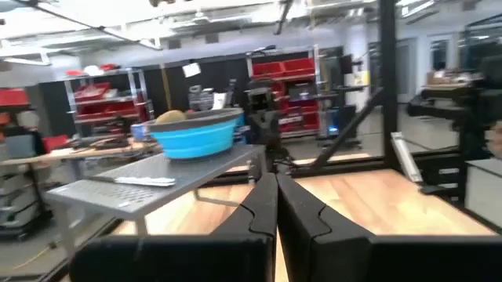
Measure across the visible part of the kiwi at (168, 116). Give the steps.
True size ≈ 5.1 cm
Edge pixels: (158, 118), (184, 115)
Size in pixels = √((184 − 158)² + (118 − 115)²) = 26 px
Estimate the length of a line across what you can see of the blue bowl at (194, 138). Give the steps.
True size ≈ 14.5 cm
Edge pixels: (158, 141), (234, 128)
Size in pixels = √((234 − 158)² + (141 − 128)²) = 77 px
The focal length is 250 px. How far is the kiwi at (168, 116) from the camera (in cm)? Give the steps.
Distance from the camera = focal length × true size ÷ size in pixels = 250 × 5.1 ÷ 26 = 49.0 cm
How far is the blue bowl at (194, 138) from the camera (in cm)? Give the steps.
Distance from the camera = focal length × true size ÷ size in pixels = 250 × 14.5 ÷ 77 = 47.1 cm
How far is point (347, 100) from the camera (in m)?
3.940
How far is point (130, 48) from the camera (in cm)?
471.9
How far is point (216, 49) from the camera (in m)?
4.768
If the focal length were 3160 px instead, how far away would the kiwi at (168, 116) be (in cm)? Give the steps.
Distance from the camera = focal length × true size ÷ size in pixels = 3160 × 5.1 ÷ 26 = 619.8 cm
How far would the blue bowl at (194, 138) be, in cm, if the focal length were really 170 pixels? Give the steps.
Distance from the camera = focal length × true size ÷ size in pixels = 170 × 14.5 ÷ 77 = 32.0 cm
